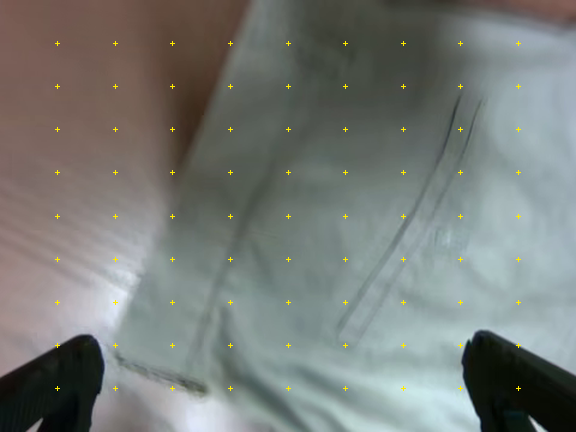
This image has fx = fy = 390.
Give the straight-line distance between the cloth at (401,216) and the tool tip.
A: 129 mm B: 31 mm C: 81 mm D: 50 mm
A
